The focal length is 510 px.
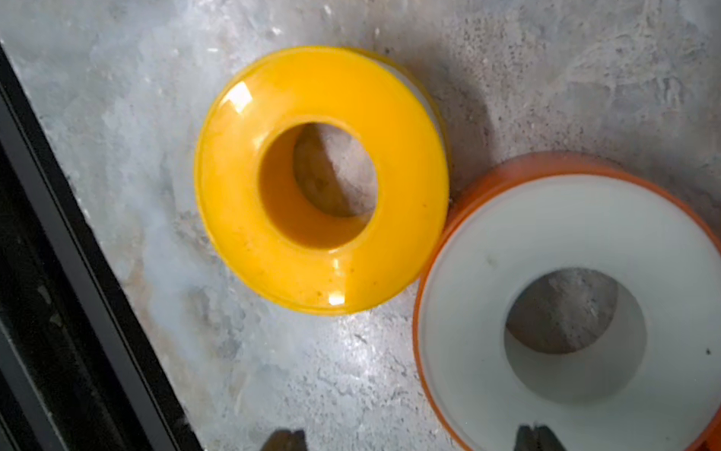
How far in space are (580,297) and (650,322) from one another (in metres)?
0.027

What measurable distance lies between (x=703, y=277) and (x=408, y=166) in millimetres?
65

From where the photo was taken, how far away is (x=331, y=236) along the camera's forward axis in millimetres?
126

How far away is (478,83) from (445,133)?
0.56 inches

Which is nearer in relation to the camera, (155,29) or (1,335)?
(155,29)

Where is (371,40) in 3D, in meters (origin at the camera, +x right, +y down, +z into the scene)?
(0.003, -0.044, 0.125)

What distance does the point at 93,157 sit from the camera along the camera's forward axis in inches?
5.88

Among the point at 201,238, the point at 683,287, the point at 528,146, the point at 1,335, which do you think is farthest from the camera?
the point at 1,335

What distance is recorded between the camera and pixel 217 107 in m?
0.113

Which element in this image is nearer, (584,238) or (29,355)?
(584,238)

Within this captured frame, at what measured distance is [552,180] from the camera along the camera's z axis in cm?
10.3

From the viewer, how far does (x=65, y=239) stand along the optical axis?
0.544 feet

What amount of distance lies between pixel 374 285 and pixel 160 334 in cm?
7.8

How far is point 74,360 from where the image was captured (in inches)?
6.99

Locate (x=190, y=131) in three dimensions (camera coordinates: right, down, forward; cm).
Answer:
(-4.5, -2.5, 14.1)

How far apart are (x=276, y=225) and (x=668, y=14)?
0.103 m

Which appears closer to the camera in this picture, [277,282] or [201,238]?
[277,282]

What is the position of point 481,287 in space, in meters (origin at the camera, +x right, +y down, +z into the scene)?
(0.027, 0.012, 0.112)

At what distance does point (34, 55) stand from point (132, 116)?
31 millimetres

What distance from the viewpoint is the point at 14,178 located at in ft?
0.534

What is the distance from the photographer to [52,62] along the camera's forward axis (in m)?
0.143

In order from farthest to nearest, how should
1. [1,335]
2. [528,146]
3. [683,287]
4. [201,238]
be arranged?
[1,335] → [201,238] → [528,146] → [683,287]

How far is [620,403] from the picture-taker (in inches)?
4.52
